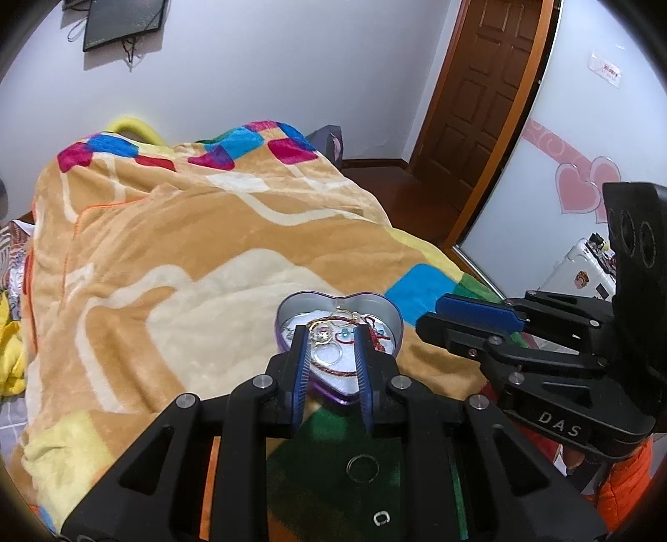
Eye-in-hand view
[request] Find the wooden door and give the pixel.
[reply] (488,91)
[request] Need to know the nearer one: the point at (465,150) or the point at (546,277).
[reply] the point at (546,277)
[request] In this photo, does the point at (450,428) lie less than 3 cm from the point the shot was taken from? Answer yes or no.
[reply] no
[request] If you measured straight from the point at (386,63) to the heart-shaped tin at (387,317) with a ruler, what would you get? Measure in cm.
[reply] about 181.2 cm
